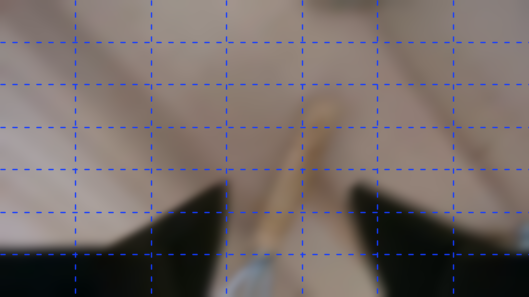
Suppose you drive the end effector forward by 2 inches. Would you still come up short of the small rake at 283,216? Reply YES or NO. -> NO.
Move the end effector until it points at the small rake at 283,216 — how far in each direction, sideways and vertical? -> Left: 0.0 inches, down: 1.2 inches.
